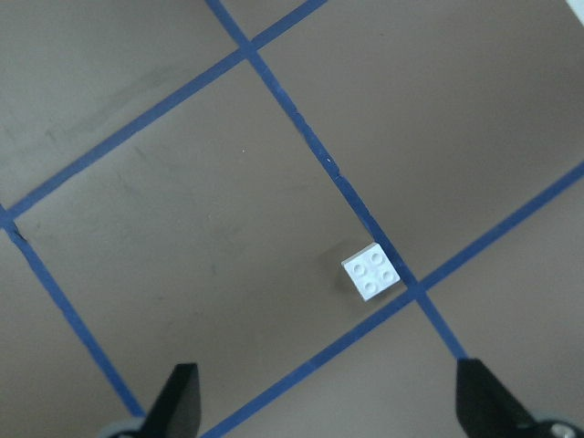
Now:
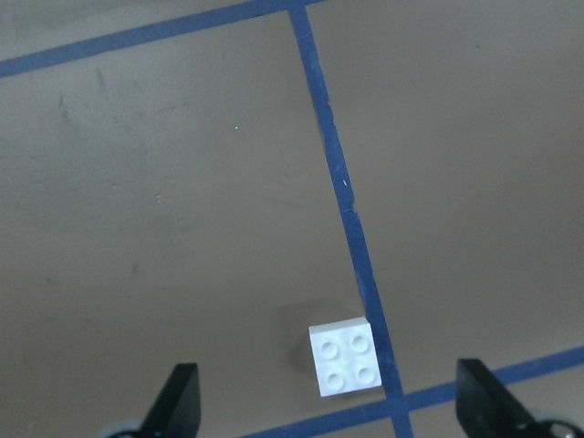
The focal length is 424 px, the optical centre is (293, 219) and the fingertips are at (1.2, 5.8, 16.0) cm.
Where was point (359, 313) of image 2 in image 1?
[370, 240]
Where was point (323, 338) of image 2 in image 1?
[352, 263]
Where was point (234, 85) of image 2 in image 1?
[231, 123]
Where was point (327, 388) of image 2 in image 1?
[366, 293]
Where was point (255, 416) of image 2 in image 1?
[327, 332]
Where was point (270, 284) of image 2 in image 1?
[305, 244]
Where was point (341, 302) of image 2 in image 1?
[355, 238]
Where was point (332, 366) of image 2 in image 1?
[365, 279]
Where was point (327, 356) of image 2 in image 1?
[359, 274]
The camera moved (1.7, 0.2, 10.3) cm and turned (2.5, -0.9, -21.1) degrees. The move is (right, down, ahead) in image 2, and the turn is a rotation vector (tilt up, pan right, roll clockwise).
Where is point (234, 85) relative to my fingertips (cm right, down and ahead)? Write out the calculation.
Same point in image 1: (231, 123)
Lens distortion: small
Without the rotation = (231, 123) rotated by (-2.5, 0.9, 21.1) degrees = (273, 128)
Shift in y = 128 - 85 = 43 px
Pixels from centre = 128 - 219 = -91 px
Depth = (focal length × move down - pixels from centre × move ahead) / shift = (424 × 0.2 - (-91) × 10.3) / 43 = (84.8 - (-937.3)) / 43 = 1022.1 / 43 = 23.8 cm
Right of the camera = (x - centre x) × depth / focal length = (234 - 293) × 23.8 / 424 = -3.3 cm
Down from the camera = (y - centre y) × depth / focal length = (85 - 219) × 23.8 / 424 = -7.5 cm
From the fingertips = (right, down, depth) - fingertips = (-3.3, -7.5, 23.8) - (1.2, 5.8, 16.0) = (-4.5, -13.3, 7.8) cm
Between the fingers? no
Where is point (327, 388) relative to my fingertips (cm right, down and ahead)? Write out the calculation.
Same point in image 1: (366, 293)
Lens distortion: small
Without the rotation = (366, 293) rotated by (-2.5, 0.9, 21.1) degrees = (338, 335)
Shift in y = 335 - 388 = -53 px
Pixels from centre = 335 - 219 = 116 px
Depth = (focal length × move down - pixels from centre × move ahead) / shift = (424 × 0.2 - 116 × 10.3) / (-53) = (84.8 - 1194.8) / (-53) = -1110 / (-53) = 20.9 cm
Right of the camera = (x - centre x) × depth / focal length = (327 - 293) × 20.9 / 424 = 1.7 cm
Down from the camera = (y - centre y) × depth / focal length = (388 - 219) × 20.9 / 424 = 8.3 cm
From the fingertips = (right, down, depth) - fingertips = (1.7, 8.3, 20.9) - (1.2, 5.8, 16.0) = (0.5, 2.5, 4.9) cm
Between the fingers? no
